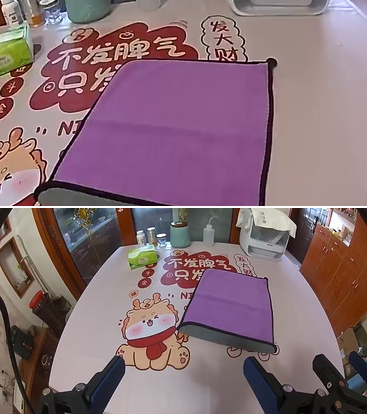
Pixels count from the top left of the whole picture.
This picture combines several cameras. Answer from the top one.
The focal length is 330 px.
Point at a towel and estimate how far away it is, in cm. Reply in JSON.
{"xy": [179, 139], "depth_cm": 47.6}
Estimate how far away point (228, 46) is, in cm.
64.9
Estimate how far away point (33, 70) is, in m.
0.636
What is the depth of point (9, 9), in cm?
74.2
